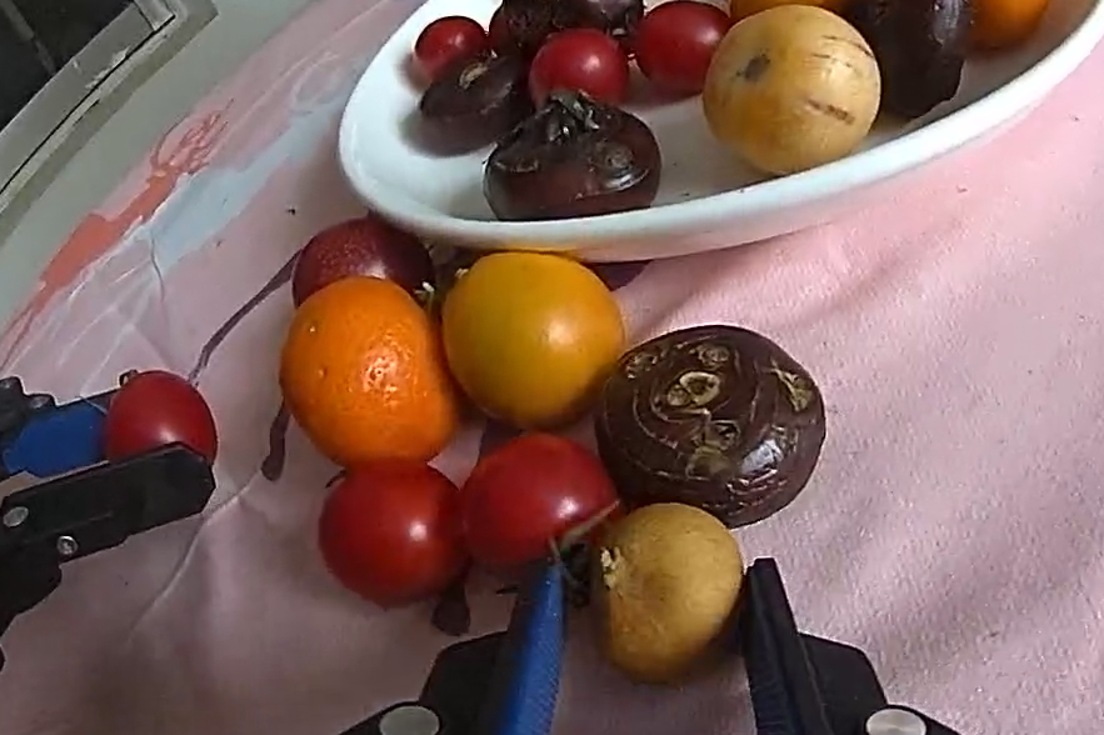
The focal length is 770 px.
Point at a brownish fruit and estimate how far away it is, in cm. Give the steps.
Position in the image: (668, 591)
Edge pixels: (666, 503), (666, 683)
Span in pixels = 683 − 503 = 180 px
Actual span ≈ 2.8 cm
Distance from the camera = focal length × actual span / span in pixels = 770 × 2.8 / 180 = 12.0 cm
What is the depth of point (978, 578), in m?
0.117
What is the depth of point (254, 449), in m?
0.203
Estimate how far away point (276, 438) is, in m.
0.203
